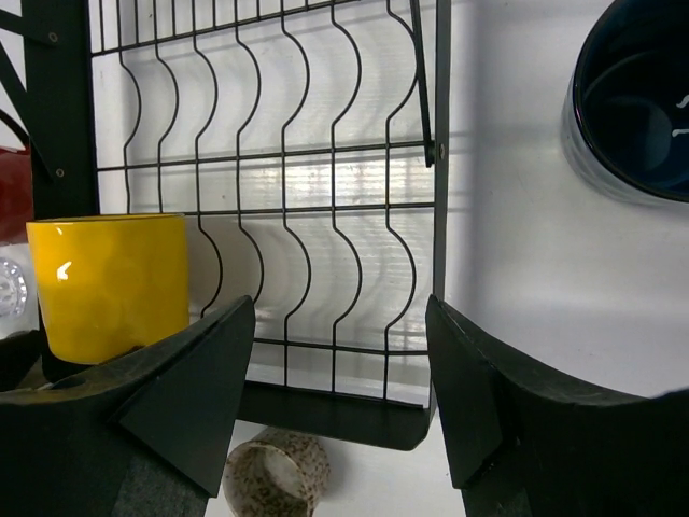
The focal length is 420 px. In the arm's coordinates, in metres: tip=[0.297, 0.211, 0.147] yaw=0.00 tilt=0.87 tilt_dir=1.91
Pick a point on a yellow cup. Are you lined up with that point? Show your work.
Yellow cup: at (111, 271)
Spot straight below the gripper: (426, 270)
Offset right in the picture ≈ -0.158 m
Offset up in the picture ≈ 0.003 m
Picture right, in the arm's axes = (cos(yaw), sin(yaw)) = (cos(0.00), sin(0.00)) = (1.000, 0.000)
Picture up, in the arm's axes = (-sin(yaw), cos(yaw)) = (0.000, 1.000)
Move = offset right × picture right + offset up × picture up = -0.158 × (1.000, 0.000) + 0.003 × (0.000, 1.000) = (-0.158, 0.003) m
New position = tip + move = (0.297, 0.211) + (-0.158, 0.003) = (0.139, 0.214) m
Distance to move = √((-0.158)² + 0.003²) = 0.158 m
Lined up (within 0.02 m)? 0.158 ≥ 0.02, so no
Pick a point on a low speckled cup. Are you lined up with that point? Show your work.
Low speckled cup: at (278, 471)
Spot straight below the gripper: (426, 270)
Offset right in the picture ≈ -0.111 m
Offset up in the picture ≈ -0.159 m
Picture right, in the arm's axes = (cos(yaw), sin(yaw)) = (cos(0.00), sin(0.00)) = (1.000, 0.000)
Picture up, in the arm's axes = (-sin(yaw), cos(yaw)) = (0.000, 1.000)
Move = offset right × picture right + offset up × picture up = -0.111 × (1.000, 0.000) + (-0.159) × (0.000, 1.000) = (-0.111, -0.159) m
New position = tip + move = (0.297, 0.211) + (-0.111, -0.159) = (0.186, 0.052) m
Distance to move = √((-0.111)² + (-0.159)²) = 0.194 m
Lined up (within 0.02 m)? 0.194 ≥ 0.02, so no
